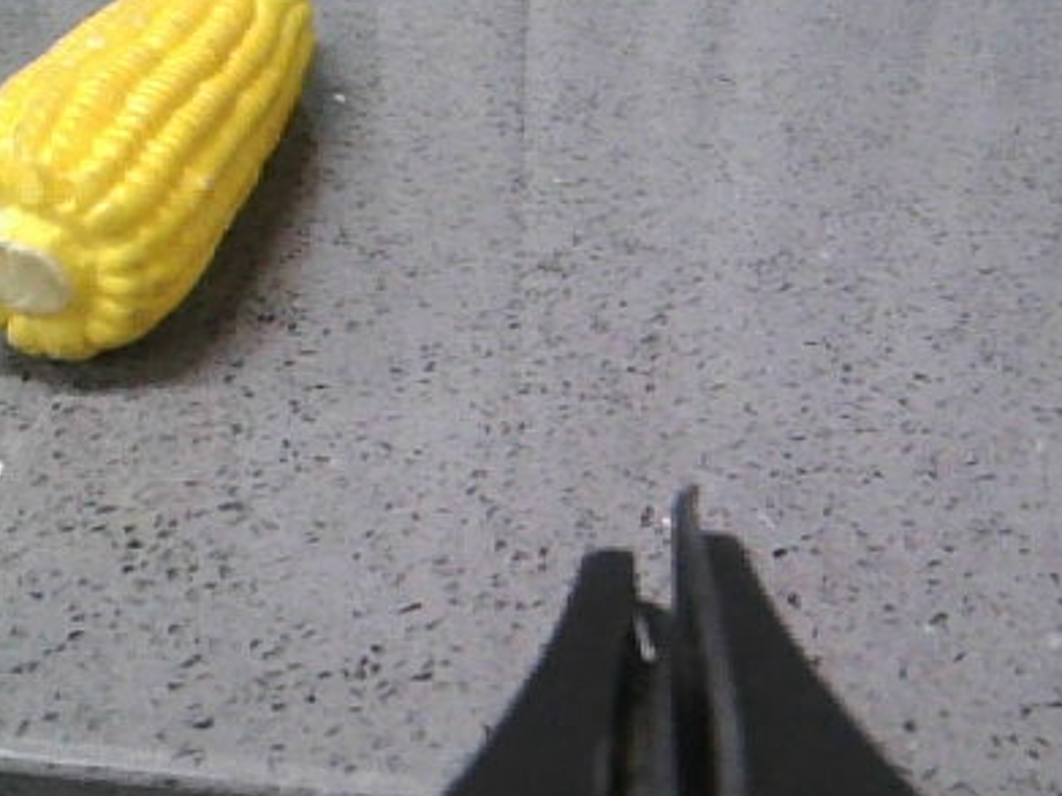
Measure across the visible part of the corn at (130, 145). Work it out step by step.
Actual size: about 5.1 cm
Endpoints: (40, 55), (221, 236)
Size in the image = sqrt((221 - 40)^2 + (236 - 55)^2) = 256 px
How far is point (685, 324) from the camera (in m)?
0.29
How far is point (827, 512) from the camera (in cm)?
23.7
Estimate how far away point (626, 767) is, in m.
0.08
